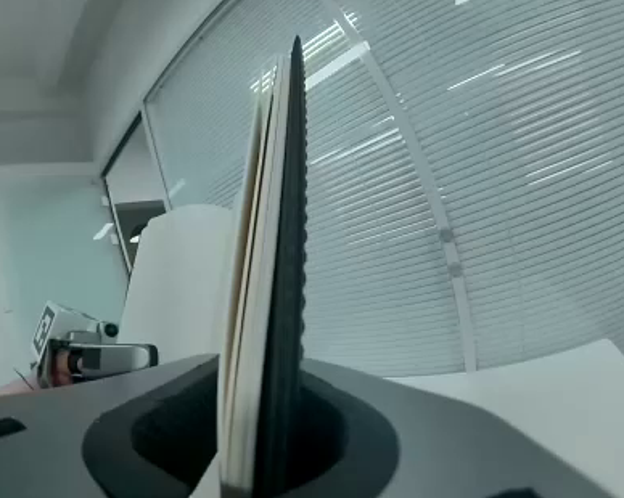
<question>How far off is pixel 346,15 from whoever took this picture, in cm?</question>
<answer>75.7 centimetres</answer>
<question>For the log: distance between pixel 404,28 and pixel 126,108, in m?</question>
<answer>1.984 metres</answer>
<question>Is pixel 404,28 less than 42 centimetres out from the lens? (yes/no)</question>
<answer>No</answer>
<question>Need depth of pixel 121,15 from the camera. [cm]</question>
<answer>119.8 centimetres</answer>
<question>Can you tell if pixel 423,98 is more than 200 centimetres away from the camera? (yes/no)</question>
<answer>No</answer>
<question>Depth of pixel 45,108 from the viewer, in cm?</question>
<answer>136.9 centimetres</answer>
